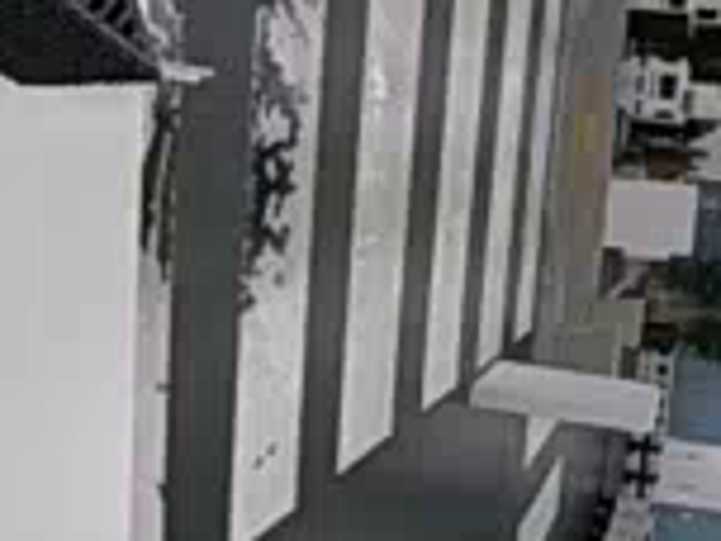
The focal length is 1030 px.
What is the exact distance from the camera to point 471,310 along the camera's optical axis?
4.830m

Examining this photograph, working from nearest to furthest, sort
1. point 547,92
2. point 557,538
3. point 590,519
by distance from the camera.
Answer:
point 547,92 → point 557,538 → point 590,519

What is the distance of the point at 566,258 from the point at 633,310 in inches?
68.75

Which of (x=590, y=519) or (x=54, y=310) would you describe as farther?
(x=590, y=519)

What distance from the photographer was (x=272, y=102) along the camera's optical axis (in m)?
2.592

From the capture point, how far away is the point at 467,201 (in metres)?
4.540

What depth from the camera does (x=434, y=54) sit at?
12.450ft

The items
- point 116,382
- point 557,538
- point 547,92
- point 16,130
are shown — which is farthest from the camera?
point 557,538

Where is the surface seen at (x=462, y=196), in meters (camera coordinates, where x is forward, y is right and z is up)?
(4.413, 0.447, 0.312)

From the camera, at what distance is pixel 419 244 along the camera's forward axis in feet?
12.871

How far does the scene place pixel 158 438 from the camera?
2224mm

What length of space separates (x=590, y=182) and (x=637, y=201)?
1.275 metres

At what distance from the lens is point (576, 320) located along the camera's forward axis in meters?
7.500

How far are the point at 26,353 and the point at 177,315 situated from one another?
5.576 feet

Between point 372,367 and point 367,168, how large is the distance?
0.687 metres

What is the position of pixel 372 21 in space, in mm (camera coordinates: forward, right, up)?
(3168, 48, 745)

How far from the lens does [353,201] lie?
3.179 metres

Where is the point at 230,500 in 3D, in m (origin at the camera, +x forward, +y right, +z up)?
(2.581, -0.312, -0.570)

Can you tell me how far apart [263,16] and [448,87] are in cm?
163.6

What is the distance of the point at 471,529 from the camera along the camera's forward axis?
539.8 cm

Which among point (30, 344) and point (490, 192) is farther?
point (490, 192)

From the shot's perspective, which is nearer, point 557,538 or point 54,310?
point 54,310

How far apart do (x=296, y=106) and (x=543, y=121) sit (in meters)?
3.619
